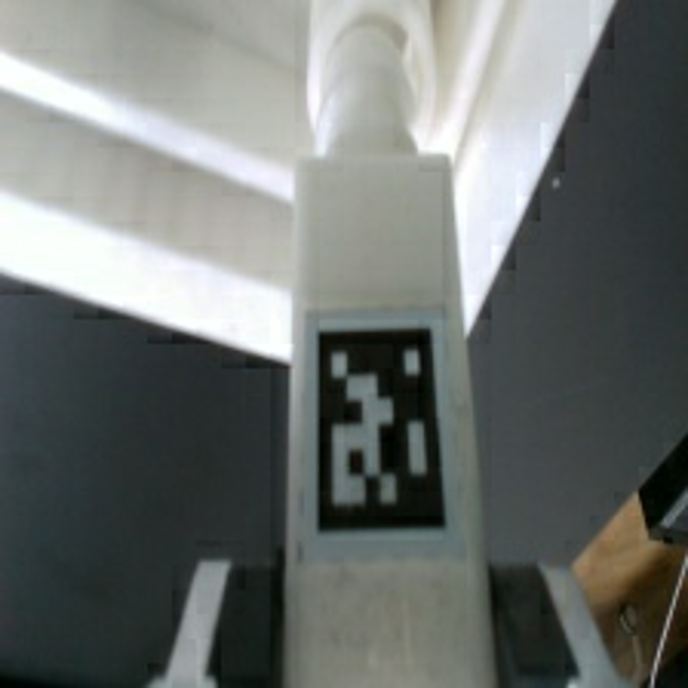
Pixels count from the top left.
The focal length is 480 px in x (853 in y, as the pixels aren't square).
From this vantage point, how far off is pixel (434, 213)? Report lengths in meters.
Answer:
0.080 m or so.
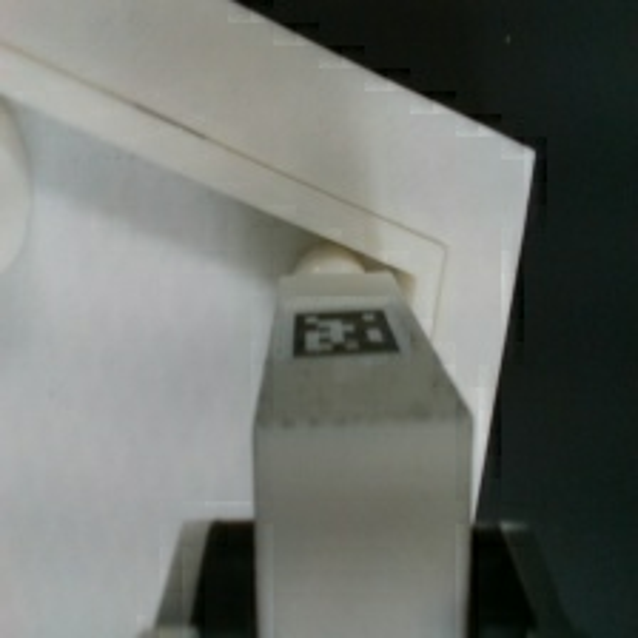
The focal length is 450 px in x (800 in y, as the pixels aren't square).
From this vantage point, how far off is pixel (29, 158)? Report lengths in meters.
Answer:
0.142 m or so.
